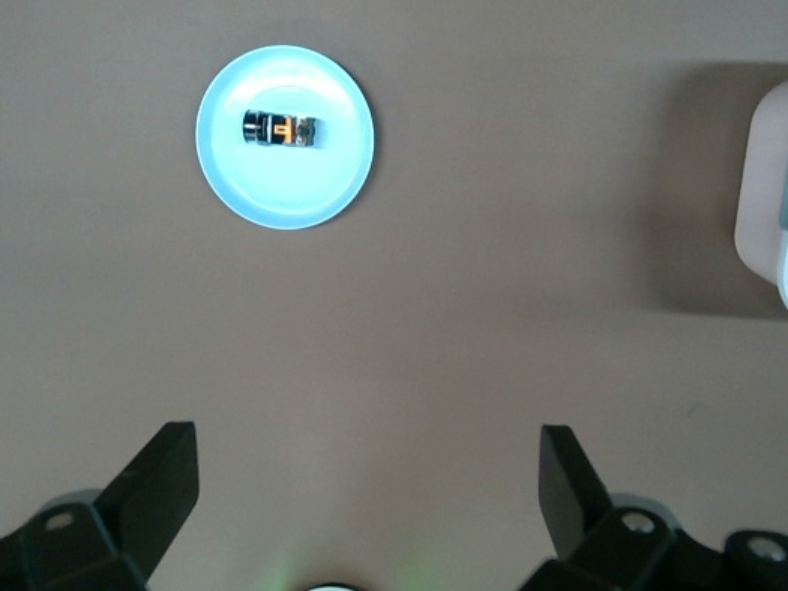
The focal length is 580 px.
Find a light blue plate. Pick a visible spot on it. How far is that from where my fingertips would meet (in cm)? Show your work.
Where the fingertips would meet: pixel (369, 457), depth ≈ 16.4 cm
Light blue plate: pixel (282, 186), depth ≈ 61.3 cm
Forward = object depth - fingertip depth = 61.3 - 16.4 = 44.9 cm
Right of the fingertips ≈ -11.9 cm
Down from the fingertips ≈ -11.6 cm
Straight-line distance = sqrt(forward^2 + right^2 + down^2) = sqrt(44.9^2 + (-11.9)^2 + (-11.6)^2) = 47.9 cm
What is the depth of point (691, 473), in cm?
64.5
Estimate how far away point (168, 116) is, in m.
0.61
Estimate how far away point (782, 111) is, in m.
0.49
